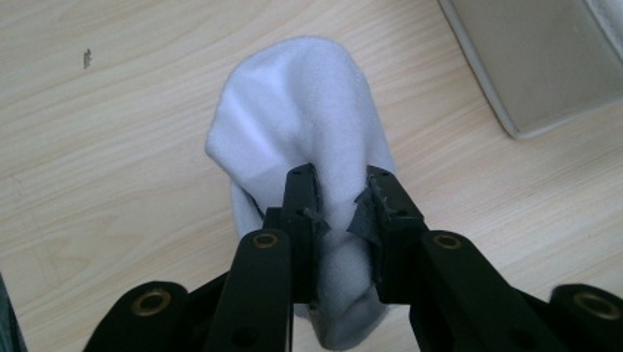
Prompt: Check which of the bin near <539, 66> and the spot at pixel <37, 59> is farther from the camera.
Response: spot at pixel <37, 59>

Prompt: Find which of the spot at pixel <225, 206> and the white sock near <306, 125> lies farther from the camera.
Response: spot at pixel <225, 206>

Prompt: the spot at pixel <542, 238> further than 0.1 m from cam
Write 1 for yes and 0 for no.
Response: 1

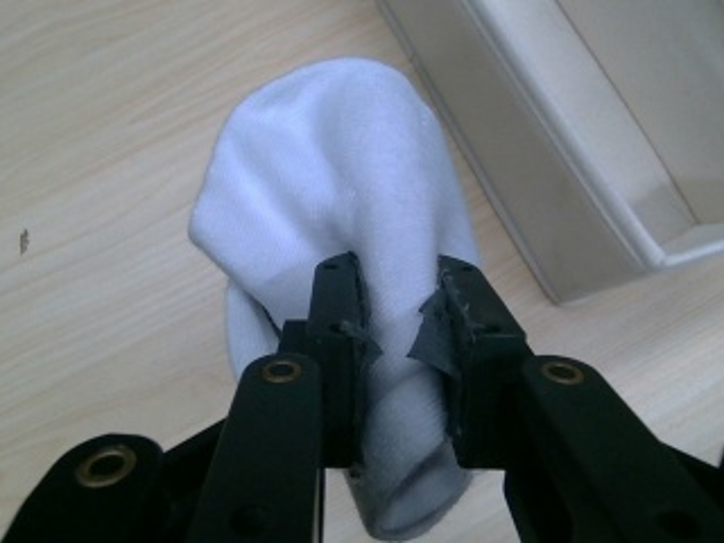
Prompt: Check which of the sock near <342, 191> and the spot at pixel <480, 412> is farther from the camera.
Response: sock near <342, 191>

Prompt: Find which of the spot at pixel <476, 399> and the spot at pixel <238, 290> lies farther from the camera.
Response: spot at pixel <238, 290>

Prompt: the spot at pixel <166, 252> further than 0.5 m from cam
Write 1 for yes and 0 for no.
Response: 0

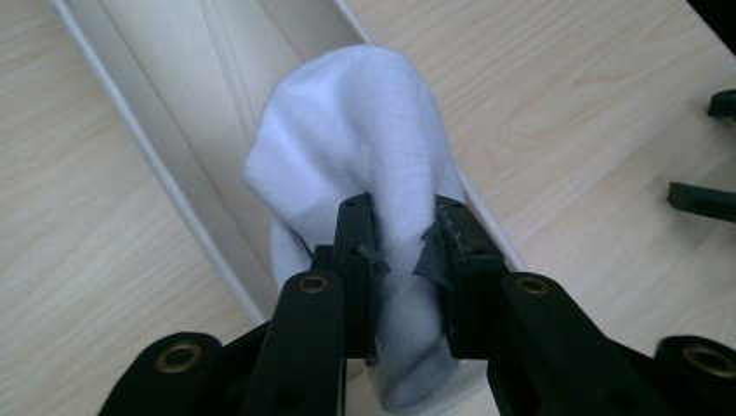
Prompt: Check which of the white cloth near <365, 148> and the spot at pixel <23, 37> is farther from the camera.
Response: spot at pixel <23, 37>

Prompt: Find which of the spot at pixel <236, 311> and the spot at pixel <341, 99> lies farther from the camera.
Response: spot at pixel <236, 311>

Prompt: the spot at pixel <662, 330> further than 0.4 m from cam
Write 1 for yes and 0 for no.
Response: 0

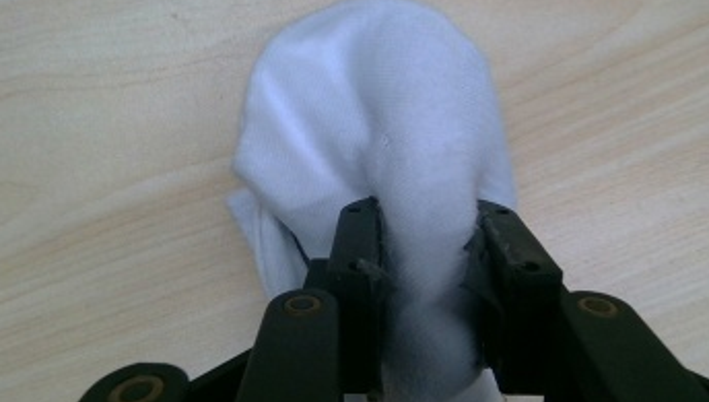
Prompt: Check which of the spot at pixel <400, 359> and the spot at pixel <141, 87> is farther from the camera.
Response: spot at pixel <141, 87>

Prompt: Find which of the spot at pixel <454, 275> and the spot at pixel <139, 316> lies farther from the camera.
Response: spot at pixel <139, 316>

Prompt: the spot at pixel <139, 260> further than 0.2 m from cam
Write 1 for yes and 0 for no.
Response: 0

